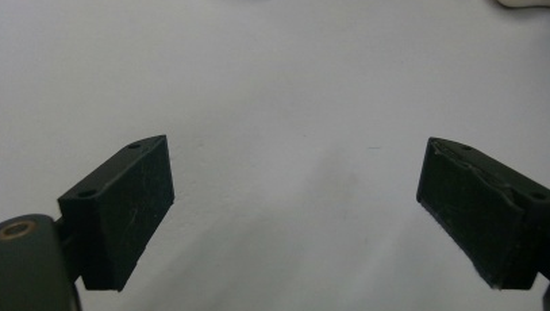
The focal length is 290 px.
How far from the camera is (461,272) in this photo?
0.130 metres

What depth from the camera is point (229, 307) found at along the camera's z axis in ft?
0.383

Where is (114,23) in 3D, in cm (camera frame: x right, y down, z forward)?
(-11.1, -9.1, 20.2)

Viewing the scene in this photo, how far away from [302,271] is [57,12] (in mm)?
234

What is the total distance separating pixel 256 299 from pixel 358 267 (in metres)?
0.047

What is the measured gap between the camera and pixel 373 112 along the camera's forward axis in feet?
0.576

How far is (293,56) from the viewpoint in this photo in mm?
197

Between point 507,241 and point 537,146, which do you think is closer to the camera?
point 507,241

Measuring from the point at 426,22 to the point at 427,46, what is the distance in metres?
0.029

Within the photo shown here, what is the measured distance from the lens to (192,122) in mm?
163

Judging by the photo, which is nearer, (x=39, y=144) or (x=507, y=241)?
(x=507, y=241)

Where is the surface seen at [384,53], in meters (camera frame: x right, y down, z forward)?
(0.076, -0.071, 0.204)

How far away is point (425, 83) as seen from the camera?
19.2 centimetres

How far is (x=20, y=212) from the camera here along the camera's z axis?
5.15 inches

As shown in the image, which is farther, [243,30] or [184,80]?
[243,30]

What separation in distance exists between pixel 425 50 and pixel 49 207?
0.801 ft

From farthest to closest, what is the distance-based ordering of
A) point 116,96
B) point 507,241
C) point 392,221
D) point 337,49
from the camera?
point 337,49, point 116,96, point 392,221, point 507,241

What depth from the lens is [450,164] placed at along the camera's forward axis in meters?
0.084

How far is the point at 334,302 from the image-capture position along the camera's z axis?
0.120 meters

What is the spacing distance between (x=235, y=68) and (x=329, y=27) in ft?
0.262

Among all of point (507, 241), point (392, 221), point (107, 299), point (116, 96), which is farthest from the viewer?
point (116, 96)

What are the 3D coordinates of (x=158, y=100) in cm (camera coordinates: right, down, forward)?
(-6.7, -3.2, 17.0)

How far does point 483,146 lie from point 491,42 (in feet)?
0.339
